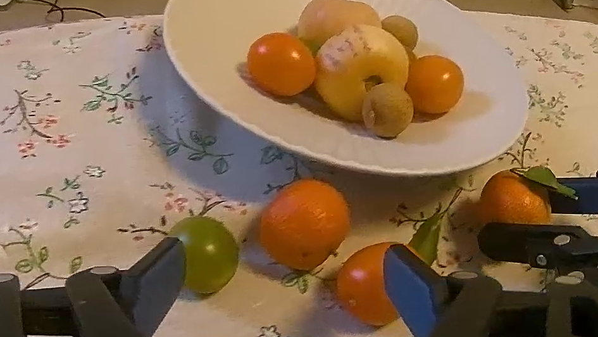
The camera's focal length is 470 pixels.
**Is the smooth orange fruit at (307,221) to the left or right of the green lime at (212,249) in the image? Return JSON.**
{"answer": "right"}

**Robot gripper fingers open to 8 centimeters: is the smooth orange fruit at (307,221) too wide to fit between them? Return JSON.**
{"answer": false}

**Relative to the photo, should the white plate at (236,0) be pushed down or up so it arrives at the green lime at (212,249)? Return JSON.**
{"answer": "down"}

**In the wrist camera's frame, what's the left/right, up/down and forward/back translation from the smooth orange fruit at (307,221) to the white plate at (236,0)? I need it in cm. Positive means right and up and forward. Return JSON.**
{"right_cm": -3.8, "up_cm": 11.8, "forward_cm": 10.8}

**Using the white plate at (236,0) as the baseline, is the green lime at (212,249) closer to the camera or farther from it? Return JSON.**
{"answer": "closer"}

